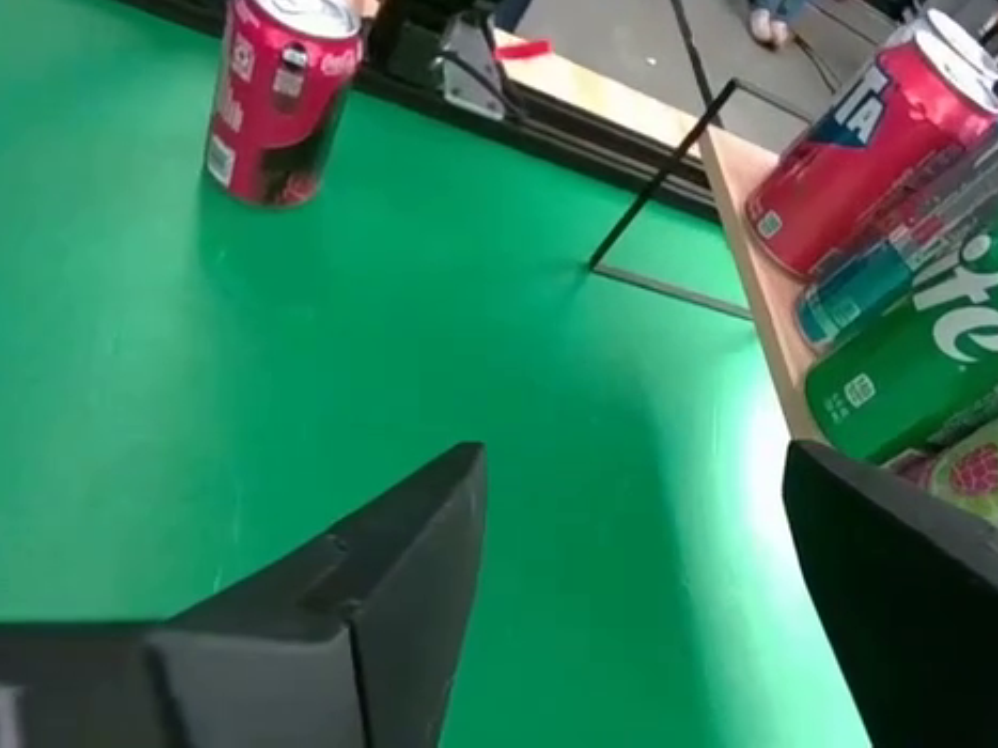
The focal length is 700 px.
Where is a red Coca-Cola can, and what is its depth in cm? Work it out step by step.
Location: (293, 43)
Edge pixels: (219, 81), (343, 101)
Span in pixels = sqrt((343 - 219)^2 + (101 - 81)^2) = 126 px
Actual span ≈ 6.2 cm
Depth = focal length * actual span / span in pixels = 700 * 6.2 / 126 = 34.4 cm
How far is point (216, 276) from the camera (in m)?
0.372
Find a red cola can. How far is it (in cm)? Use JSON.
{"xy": [915, 110], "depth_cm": 31.2}
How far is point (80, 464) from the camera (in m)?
0.290
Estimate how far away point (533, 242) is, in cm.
52.3
